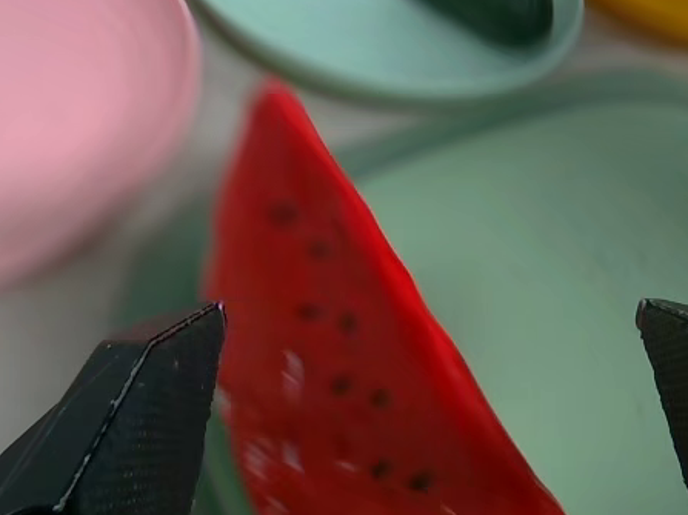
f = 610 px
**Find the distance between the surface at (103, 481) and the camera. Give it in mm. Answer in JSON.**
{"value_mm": 62}

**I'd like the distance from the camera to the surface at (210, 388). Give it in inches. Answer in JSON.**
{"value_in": 3.7}

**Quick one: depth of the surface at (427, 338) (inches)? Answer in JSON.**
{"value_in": 4.2}

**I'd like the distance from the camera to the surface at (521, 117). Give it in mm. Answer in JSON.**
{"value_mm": 258}

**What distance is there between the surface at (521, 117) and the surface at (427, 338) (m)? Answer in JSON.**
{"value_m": 0.180}

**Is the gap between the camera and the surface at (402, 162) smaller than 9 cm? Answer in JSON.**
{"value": false}

